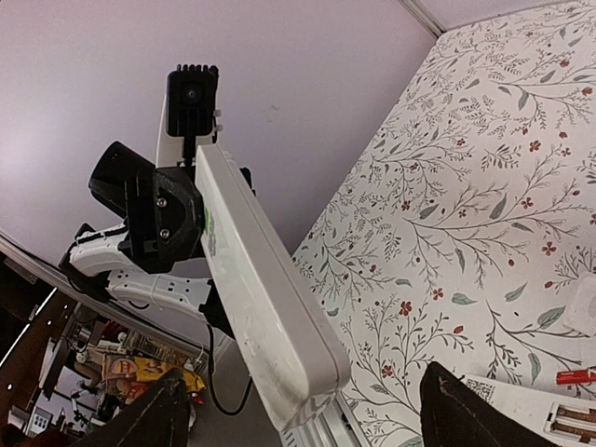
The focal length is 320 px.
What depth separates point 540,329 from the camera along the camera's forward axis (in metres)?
0.205

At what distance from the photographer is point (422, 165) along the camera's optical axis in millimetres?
466

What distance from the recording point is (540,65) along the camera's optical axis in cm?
32.5

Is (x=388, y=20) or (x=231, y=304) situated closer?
(x=231, y=304)

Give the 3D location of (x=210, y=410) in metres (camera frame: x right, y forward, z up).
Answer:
(-0.193, 0.592, -0.409)

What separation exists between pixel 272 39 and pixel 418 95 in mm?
326

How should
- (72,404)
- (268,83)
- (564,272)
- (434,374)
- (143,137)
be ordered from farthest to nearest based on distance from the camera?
1. (72,404)
2. (268,83)
3. (143,137)
4. (564,272)
5. (434,374)

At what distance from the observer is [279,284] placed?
0.098m

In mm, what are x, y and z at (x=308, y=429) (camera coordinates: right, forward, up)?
(12, 357, -272)

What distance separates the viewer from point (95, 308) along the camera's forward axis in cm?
62.2

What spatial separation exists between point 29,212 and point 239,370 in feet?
1.911

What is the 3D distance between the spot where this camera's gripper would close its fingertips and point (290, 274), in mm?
37

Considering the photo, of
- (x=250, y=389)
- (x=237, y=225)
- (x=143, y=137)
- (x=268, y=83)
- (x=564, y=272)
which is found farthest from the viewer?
(x=268, y=83)

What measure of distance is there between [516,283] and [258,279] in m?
0.267

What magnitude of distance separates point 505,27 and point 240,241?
636mm

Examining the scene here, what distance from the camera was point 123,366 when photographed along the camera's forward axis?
634 millimetres

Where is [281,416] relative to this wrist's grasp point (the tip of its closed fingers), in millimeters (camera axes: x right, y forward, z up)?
(-8, 5, -17)

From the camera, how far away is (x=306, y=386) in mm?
79

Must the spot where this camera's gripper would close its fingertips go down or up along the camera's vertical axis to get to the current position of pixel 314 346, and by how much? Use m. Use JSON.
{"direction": "up", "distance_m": 0.018}

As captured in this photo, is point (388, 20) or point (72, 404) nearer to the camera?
point (388, 20)

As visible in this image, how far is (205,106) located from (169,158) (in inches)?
1.93

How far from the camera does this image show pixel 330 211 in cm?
64.4

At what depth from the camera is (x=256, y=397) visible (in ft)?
1.610

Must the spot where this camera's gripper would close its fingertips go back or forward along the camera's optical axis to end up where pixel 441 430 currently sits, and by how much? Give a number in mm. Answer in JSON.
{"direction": "back", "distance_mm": 27}

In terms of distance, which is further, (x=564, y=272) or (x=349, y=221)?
(x=349, y=221)

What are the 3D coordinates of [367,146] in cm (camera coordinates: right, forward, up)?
(15.9, 71.8, 17.6)

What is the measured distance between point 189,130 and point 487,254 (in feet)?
1.003
